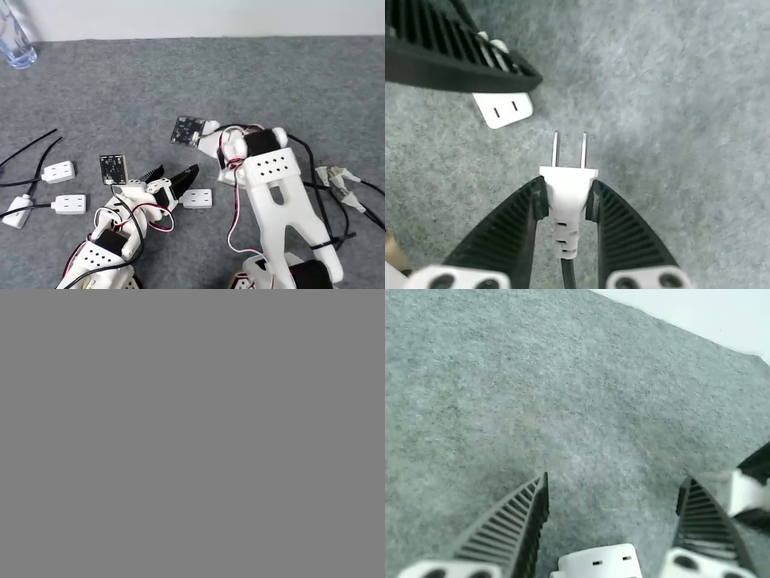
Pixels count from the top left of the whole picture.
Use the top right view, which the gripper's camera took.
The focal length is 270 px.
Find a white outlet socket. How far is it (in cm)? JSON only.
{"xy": [503, 109], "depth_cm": 17.1}
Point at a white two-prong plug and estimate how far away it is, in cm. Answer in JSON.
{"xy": [567, 178], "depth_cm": 11.5}
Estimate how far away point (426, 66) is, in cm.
7.0
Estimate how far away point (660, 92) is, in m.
0.210
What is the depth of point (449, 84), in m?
0.076
